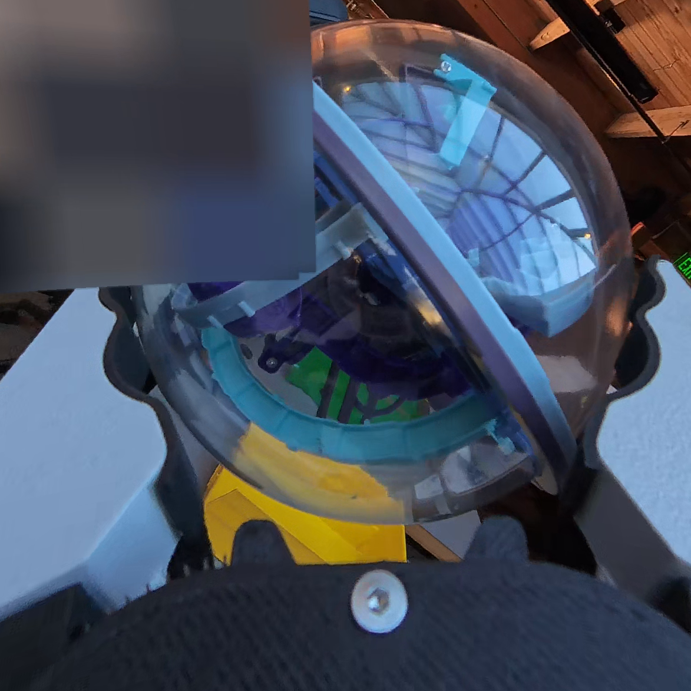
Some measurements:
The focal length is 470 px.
The scene depth at the spot at (x=597, y=47) is 315.7 cm.
The z-distance from the camera to the spot at (x=474, y=579) is 5.6 cm.
The spot at (x=314, y=663) lies at roughly 5.2 cm from the camera.
In camera coordinates, the spot at (x=561, y=298) has a depth of 10.7 cm.
The depth of the spot at (x=395, y=149) is 10.3 cm.
